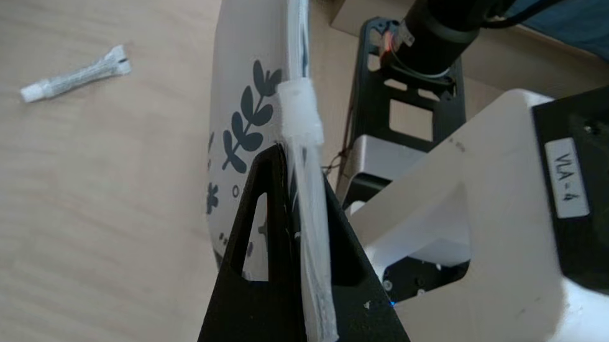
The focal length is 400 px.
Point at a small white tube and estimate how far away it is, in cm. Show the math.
Location: (112, 66)
Edges: (25, 102), (126, 58)
Span in the image = sqrt((126 - 25)^2 + (102 - 58)^2) = 110 px
Real span ≈ 7.6 cm
Distance from the camera = focal length * real span / span in the image = 400 * 7.6 / 110 = 27.6 cm
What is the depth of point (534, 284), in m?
0.176
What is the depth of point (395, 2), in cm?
134.2
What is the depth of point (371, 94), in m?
0.513
